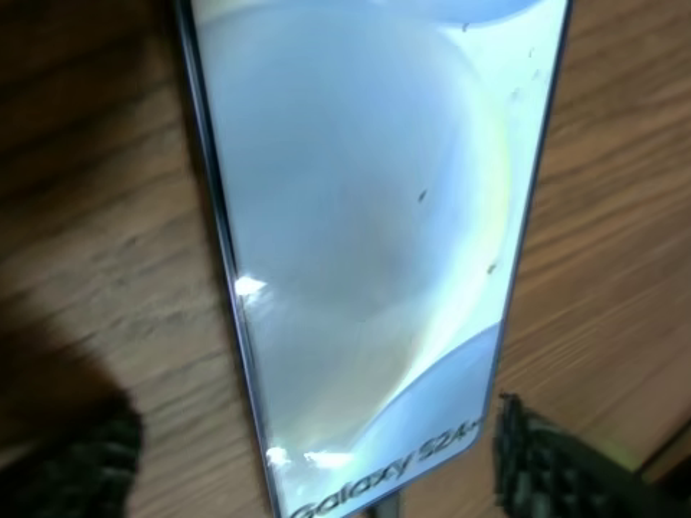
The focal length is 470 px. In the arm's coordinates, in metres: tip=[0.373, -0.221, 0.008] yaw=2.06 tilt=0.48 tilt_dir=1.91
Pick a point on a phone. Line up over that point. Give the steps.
Phone: at (372, 100)
Going straight down, the gripper lands at: (290, 384)
Gap right in the picture ≈ 0.017 m
Gap up in the picture ≈ 0.060 m
Picture right, in the arm's axes = (cos(yaw), sin(yaw)) = (cos(2.06), sin(2.06)) = (-0.470, 0.883)
Picture up, in the arm's axes = (-sin(yaw), cos(yaw)) = (-0.883, -0.470)
Move = gap right · picture right + gap up · picture up = 0.017 · (-0.470, 0.883) + 0.060 · (-0.883, -0.470) = (-0.061, -0.013) m
Goal = tip + move = (0.373, -0.221) + (-0.061, -0.013) = (0.312, -0.234) m
Distance to move = √((-0.061)² + (-0.013)²) = 0.062 m
Lined up already (within 0.02 m)? 0.062 ≥ 0.02, so no
